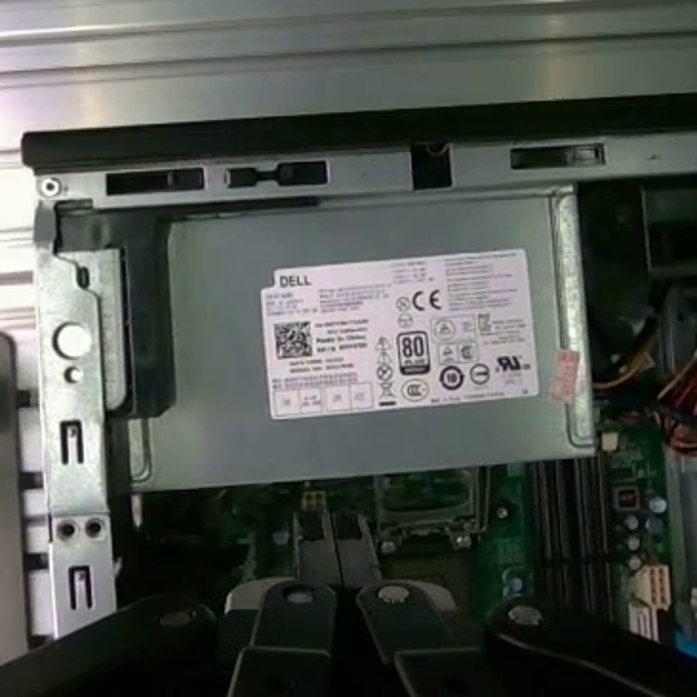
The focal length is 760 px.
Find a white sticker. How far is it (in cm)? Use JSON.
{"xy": [406, 332], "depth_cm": 21.6}
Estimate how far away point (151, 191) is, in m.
0.206
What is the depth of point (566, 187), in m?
0.218
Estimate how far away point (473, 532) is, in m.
0.350
